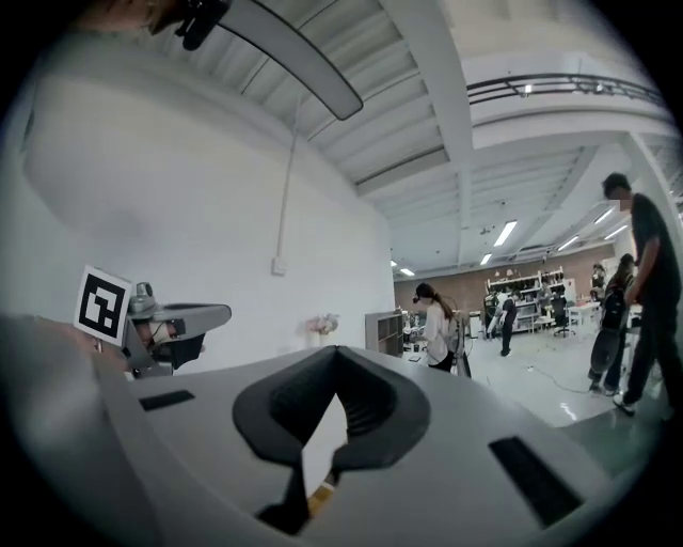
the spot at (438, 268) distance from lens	4.42 m
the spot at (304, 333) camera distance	0.98 m
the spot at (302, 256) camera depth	1.07 m
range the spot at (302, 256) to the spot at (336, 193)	0.87 m
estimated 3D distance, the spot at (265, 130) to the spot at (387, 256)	2.17 m
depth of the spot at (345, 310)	1.36 m
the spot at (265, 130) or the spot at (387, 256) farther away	the spot at (387, 256)
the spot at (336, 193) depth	1.55 m
